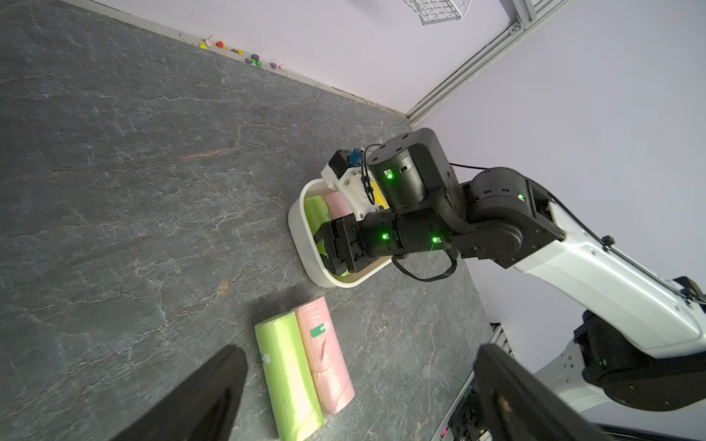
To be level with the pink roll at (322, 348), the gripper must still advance 15 centimeters.
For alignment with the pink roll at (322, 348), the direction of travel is left.
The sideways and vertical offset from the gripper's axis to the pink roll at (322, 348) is 4 centimeters to the left and 20 centimeters down.
